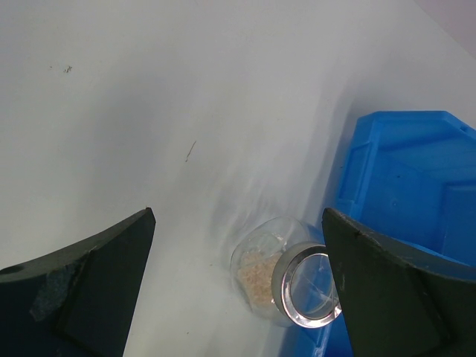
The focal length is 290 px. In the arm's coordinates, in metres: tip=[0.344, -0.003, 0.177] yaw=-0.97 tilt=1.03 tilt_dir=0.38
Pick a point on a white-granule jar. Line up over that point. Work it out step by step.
White-granule jar: pixel (281, 274)
Going straight down, the gripper lands at: (184, 213)
Gap right in the picture: about 0.062 m
Gap up in the picture: about -0.049 m
Picture right, in the arm's axes = (cos(yaw), sin(yaw)) = (cos(-0.97), sin(-0.97)) = (0.565, -0.825)
Picture up, in the arm's axes = (-sin(yaw), cos(yaw)) = (0.825, 0.565)
Move = gap right * picture right + gap up * picture up = 0.062 * (0.565, -0.825) + (-0.049) * (0.825, 0.565) = (-0.005, -0.079) m
Target = tip + move = (0.344, -0.003) + (-0.005, -0.079) = (0.339, -0.082) m
Distance to move = sqrt((-0.005)^2 + (-0.079)^2) = 0.079 m
Lined up before the move (within 0.02 m)? 0.079 >= 0.02, so no
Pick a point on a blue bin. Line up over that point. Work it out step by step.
Blue bin: pixel (407, 185)
Going straight down, the gripper lands at: (184, 213)
Gap right in the picture: about 0.317 m
Gap up in the picture: about 0.038 m
Picture right, in the arm's axes = (cos(yaw), sin(yaw)) = (cos(-0.97), sin(-0.97)) = (0.565, -0.825)
Picture up, in the arm's axes = (-sin(yaw), cos(yaw)) = (0.825, 0.565)
Move = gap right * picture right + gap up * picture up = 0.317 * (0.565, -0.825) + 0.038 * (0.825, 0.565) = (0.210, -0.240) m
Target = tip + move = (0.344, -0.003) + (0.210, -0.240) = (0.554, -0.243) m
Distance to move = sqrt(0.210^2 + (-0.240)^2) = 0.319 m
Lined up before the move (within 0.02 m)? 0.319 >= 0.02, so no
